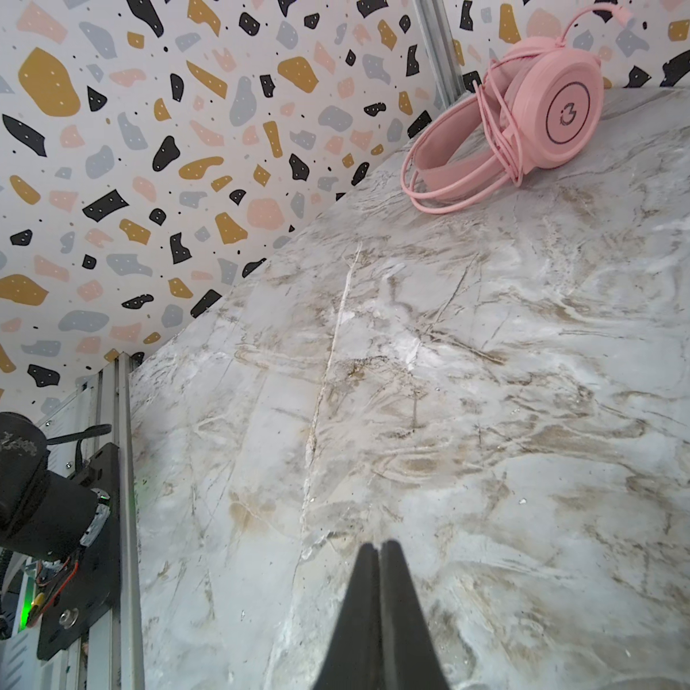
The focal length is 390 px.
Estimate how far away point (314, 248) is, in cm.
56.5
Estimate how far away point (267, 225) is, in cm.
67.0
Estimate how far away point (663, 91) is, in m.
0.43
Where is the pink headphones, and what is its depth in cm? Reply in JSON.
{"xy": [547, 77], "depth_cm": 36.6}
